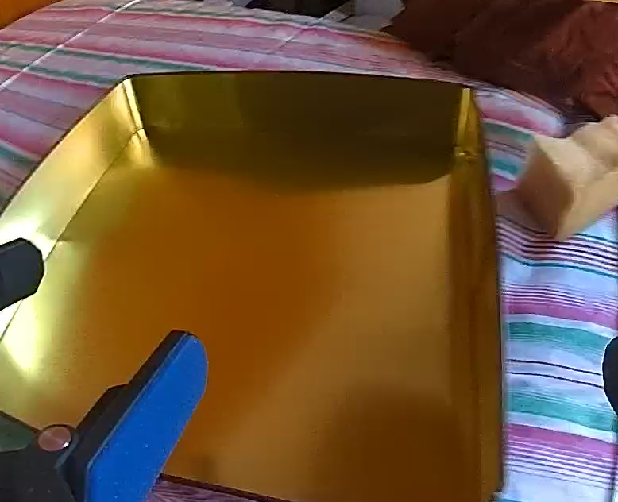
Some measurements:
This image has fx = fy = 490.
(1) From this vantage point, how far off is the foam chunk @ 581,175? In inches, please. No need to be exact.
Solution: around 10 inches
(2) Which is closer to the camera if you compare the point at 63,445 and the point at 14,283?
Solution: the point at 63,445
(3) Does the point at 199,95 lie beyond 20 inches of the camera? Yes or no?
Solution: no
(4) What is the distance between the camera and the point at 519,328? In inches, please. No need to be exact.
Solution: around 9 inches
